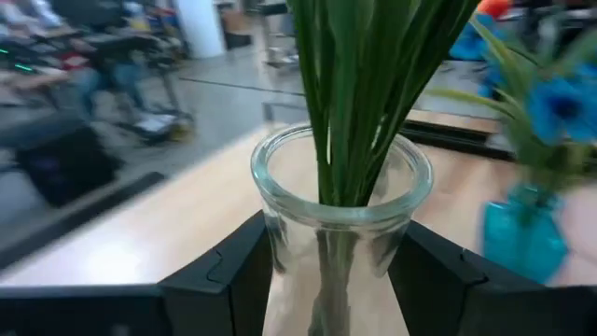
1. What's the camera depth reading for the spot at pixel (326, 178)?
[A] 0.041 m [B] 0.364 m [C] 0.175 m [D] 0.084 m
D
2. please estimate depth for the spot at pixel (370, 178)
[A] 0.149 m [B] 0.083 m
B
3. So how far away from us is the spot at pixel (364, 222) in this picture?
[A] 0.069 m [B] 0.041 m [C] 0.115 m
A
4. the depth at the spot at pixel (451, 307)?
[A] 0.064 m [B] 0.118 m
A
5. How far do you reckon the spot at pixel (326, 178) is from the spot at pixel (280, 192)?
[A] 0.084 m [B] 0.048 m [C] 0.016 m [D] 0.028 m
C
